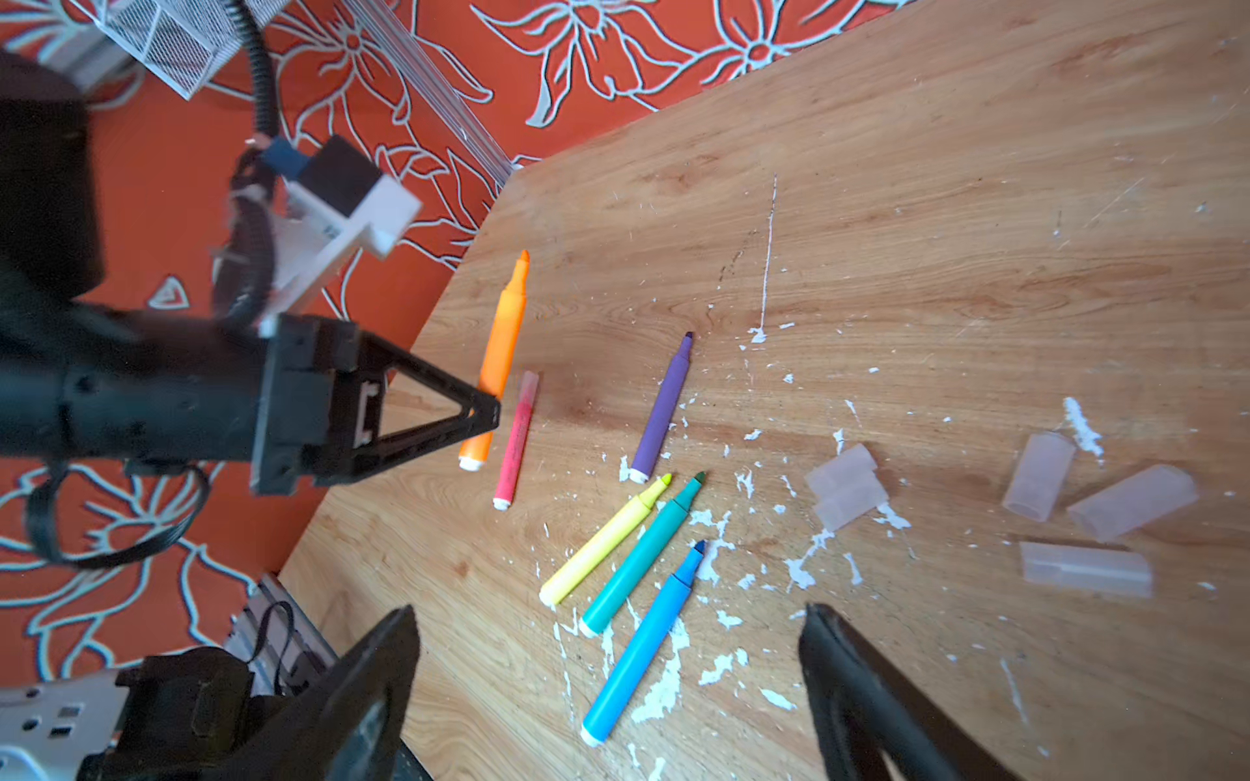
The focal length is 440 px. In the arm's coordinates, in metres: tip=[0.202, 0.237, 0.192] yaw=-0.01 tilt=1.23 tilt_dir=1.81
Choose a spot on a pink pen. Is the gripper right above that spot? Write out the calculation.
Pink pen: pixel (510, 470)
Spot straight below the gripper: (829, 704)
Error right in the picture ≈ -0.226 m
Error up in the picture ≈ 0.174 m
Picture right, in the arm's axes = (cos(yaw), sin(yaw)) = (cos(-0.01), sin(-0.01)) = (1.000, -0.010)
Picture up, in the arm's axes = (-sin(yaw), cos(yaw)) = (0.010, 1.000)
Move = error right · picture right + error up · picture up = -0.226 · (1.000, -0.010) + 0.174 · (0.010, 1.000) = (-0.224, 0.176) m
Goal = tip + move = (0.202, 0.237) + (-0.224, 0.176) = (-0.022, 0.413) m
Length of the move = √((-0.224)² + 0.176²) = 0.285 m
Lined up (within 0.02 m)? 0.285 ≥ 0.02, so no
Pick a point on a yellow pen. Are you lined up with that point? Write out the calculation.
Yellow pen: pixel (635, 511)
Spot straight below the gripper: (829, 704)
Error right in the picture ≈ -0.095 m
Error up in the picture ≈ 0.107 m
Picture right, in the arm's axes = (cos(yaw), sin(yaw)) = (cos(-0.01), sin(-0.01)) = (1.000, -0.010)
Picture up, in the arm's axes = (-sin(yaw), cos(yaw)) = (0.010, 1.000)
Move = error right · picture right + error up · picture up = -0.095 · (1.000, -0.010) + 0.107 · (0.010, 1.000) = (-0.094, 0.108) m
Goal = tip + move = (0.202, 0.237) + (-0.094, 0.108) = (0.108, 0.345) m
Length of the move = √((-0.094)² + 0.108²) = 0.143 m
Lined up (within 0.02 m)? 0.143 ≥ 0.02, so no
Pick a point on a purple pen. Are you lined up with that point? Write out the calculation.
Purple pen: pixel (670, 388)
Spot straight below the gripper: (829, 704)
Error right in the picture ≈ -0.059 m
Error up in the picture ≈ 0.192 m
Picture right, in the arm's axes = (cos(yaw), sin(yaw)) = (cos(-0.01), sin(-0.01)) = (1.000, -0.010)
Picture up, in the arm's axes = (-sin(yaw), cos(yaw)) = (0.010, 1.000)
Move = error right · picture right + error up · picture up = -0.059 · (1.000, -0.010) + 0.192 · (0.010, 1.000) = (-0.057, 0.193) m
Goal = tip + move = (0.202, 0.237) + (-0.057, 0.193) = (0.145, 0.430) m
Length of the move = √((-0.057)² + 0.193²) = 0.201 m
Lined up (within 0.02 m)? 0.201 ≥ 0.02, so no
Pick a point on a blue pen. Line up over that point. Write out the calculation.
Blue pen: pixel (661, 616)
Spot straight below the gripper: (829, 704)
Error right in the picture ≈ -0.080 m
Error up in the picture ≈ 0.042 m
Picture right, in the arm's axes = (cos(yaw), sin(yaw)) = (cos(-0.01), sin(-0.01)) = (1.000, -0.010)
Picture up, in the arm's axes = (-sin(yaw), cos(yaw)) = (0.010, 1.000)
Move = error right · picture right + error up · picture up = -0.080 · (1.000, -0.010) + 0.042 · (0.010, 1.000) = (-0.080, 0.043) m
Goal = tip + move = (0.202, 0.237) + (-0.080, 0.043) = (0.122, 0.280) m
Length of the move = √((-0.080)² + 0.043²) = 0.091 m
Lined up to begin with (within 0.02 m)? 0.091 ≥ 0.02, so no
